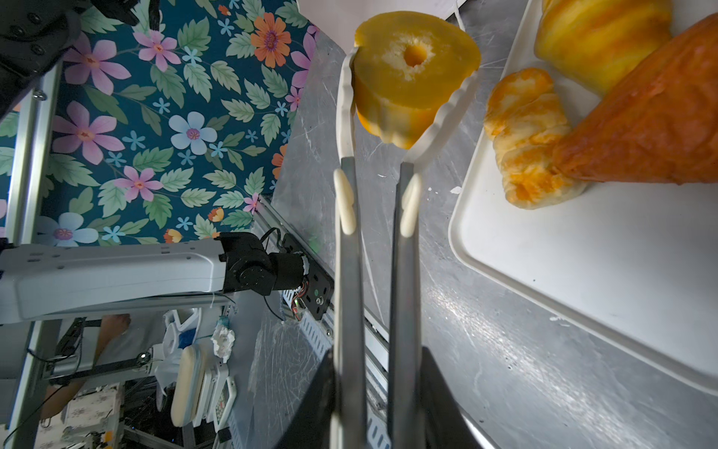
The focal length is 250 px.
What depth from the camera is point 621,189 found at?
19.2cm

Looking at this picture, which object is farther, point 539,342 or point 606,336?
point 539,342

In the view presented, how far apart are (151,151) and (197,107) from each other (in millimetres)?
131

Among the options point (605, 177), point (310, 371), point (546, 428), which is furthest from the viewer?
point (310, 371)

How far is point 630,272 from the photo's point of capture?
0.603ft

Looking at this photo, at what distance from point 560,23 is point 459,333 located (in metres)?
0.274

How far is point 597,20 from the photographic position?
0.592 feet

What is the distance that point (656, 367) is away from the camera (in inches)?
6.74

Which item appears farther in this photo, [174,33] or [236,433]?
[236,433]

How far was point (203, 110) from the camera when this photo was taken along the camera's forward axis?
57.0 centimetres

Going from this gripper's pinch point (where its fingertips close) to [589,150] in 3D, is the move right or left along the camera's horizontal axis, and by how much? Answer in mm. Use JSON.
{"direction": "right", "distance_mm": 137}

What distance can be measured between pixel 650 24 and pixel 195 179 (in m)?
0.760

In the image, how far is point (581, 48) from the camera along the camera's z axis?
7.53 inches

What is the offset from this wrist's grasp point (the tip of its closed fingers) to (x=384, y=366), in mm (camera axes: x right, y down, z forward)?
(13, 133, 236)

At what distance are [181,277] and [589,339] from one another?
440 mm

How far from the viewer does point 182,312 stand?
75.2 cm

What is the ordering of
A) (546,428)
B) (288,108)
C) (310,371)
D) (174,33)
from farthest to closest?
1. (288,108)
2. (174,33)
3. (310,371)
4. (546,428)

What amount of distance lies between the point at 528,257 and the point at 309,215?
0.392m

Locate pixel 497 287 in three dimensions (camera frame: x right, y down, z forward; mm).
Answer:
(120, 65, 249)

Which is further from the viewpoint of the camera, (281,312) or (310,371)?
(281,312)

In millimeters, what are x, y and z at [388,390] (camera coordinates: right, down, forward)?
(4, 45, 70)

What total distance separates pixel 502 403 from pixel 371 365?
16.7cm

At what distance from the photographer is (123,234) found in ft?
1.823

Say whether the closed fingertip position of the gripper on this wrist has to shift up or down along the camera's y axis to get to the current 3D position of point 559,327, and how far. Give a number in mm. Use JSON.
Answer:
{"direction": "down", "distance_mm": 37}

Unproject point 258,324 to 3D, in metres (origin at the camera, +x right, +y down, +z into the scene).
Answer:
(-0.272, 0.236, 0.585)

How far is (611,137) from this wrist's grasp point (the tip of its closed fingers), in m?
0.182

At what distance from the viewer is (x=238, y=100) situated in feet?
1.982
